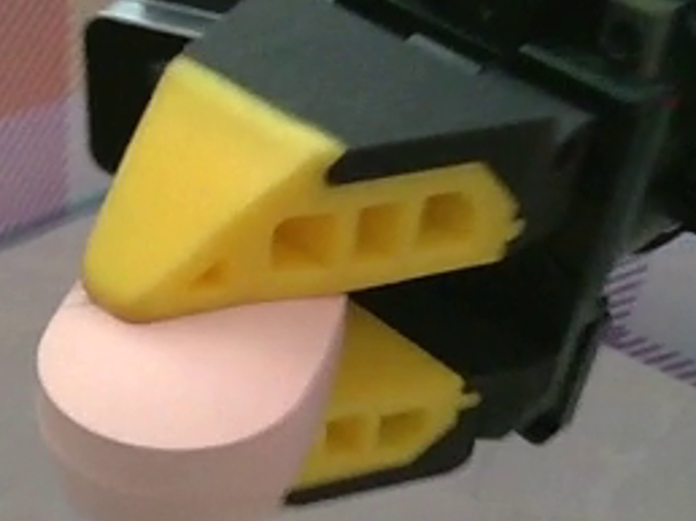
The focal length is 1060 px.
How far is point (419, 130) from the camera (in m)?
0.151
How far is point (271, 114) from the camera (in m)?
0.151
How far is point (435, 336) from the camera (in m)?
0.194
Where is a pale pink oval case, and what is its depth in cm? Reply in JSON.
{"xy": [179, 425], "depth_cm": 14.1}
